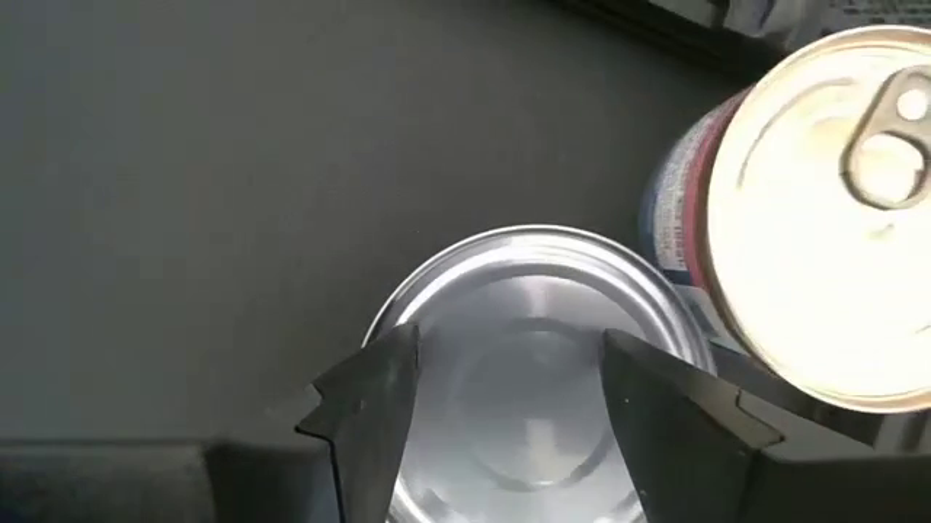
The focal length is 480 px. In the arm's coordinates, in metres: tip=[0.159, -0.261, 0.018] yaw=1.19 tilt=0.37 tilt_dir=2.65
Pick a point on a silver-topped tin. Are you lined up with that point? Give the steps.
Silver-topped tin: pixel (531, 363)
Where the gripper would land: (514, 344)
Offset right in the picture ~ 0.004 m
Offset up in the picture ~ -0.004 m
Picture right, in the arm's axes = (cos(yaw), sin(yaw)) = (cos(1.19), sin(1.19)) = (0.372, 0.928)
Picture up, in the arm's axes = (-sin(yaw), cos(yaw)) = (-0.928, 0.372)
Move = offset right * picture right + offset up * picture up = 0.004 * (0.372, 0.928) + (-0.004) * (-0.928, 0.372) = (0.005, 0.002) m
Goal = tip + move = (0.159, -0.261) + (0.005, 0.002) = (0.164, -0.259) m
Length of the move = sqrt(0.005**2 + 0.002**2) = 0.005 m
Lined up (within 0.02 m)? 0.005 < 0.02, so yes
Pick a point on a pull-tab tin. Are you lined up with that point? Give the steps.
Pull-tab tin: pixel (829, 218)
Where the gripper would land: (514, 344)
Offset right in the picture ~ 0.060 m
Offset up in the picture ~ 0.028 m
Picture right, in the arm's axes = (cos(yaw), sin(yaw)) = (cos(1.19), sin(1.19)) = (0.372, 0.928)
Picture up, in the arm's axes = (-sin(yaw), cos(yaw)) = (-0.928, 0.372)
Move = offset right * picture right + offset up * picture up = 0.060 * (0.372, 0.928) + 0.028 * (-0.928, 0.372) = (-0.004, 0.066) m
Goal = tip + move = (0.159, -0.261) + (-0.004, 0.066) = (0.155, -0.195) m
Length of the move = sqrt((-0.004)**2 + 0.066**2) = 0.066 m
Lined up (within 0.02 m)? 0.066 >= 0.02, so no
